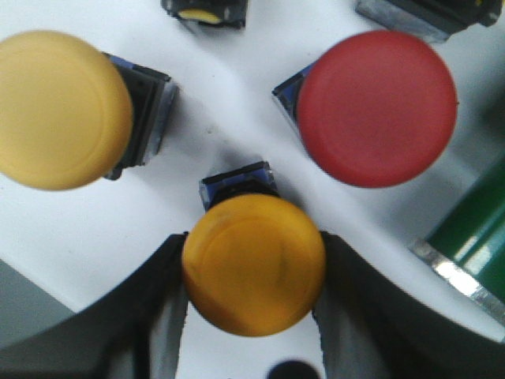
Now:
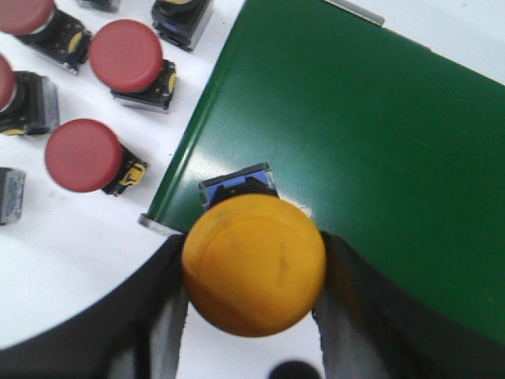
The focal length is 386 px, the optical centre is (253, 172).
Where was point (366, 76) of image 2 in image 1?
out of view
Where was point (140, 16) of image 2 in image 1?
out of view
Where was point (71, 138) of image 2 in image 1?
[370, 68]
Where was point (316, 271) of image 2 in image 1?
moved
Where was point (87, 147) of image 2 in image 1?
[398, 96]
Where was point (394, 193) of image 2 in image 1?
out of view
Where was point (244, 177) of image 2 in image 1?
moved
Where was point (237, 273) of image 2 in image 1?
moved
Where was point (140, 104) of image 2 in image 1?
[413, 18]
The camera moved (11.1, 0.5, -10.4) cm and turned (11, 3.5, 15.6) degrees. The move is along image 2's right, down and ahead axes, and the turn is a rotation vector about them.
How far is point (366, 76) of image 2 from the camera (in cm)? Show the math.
Same point in image 1: out of view, so can't triangulate
Estimated depth: about 22.3 cm
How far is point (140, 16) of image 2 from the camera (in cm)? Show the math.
Same point in image 1: out of view, so can't triangulate
Estimated depth: about 28.1 cm
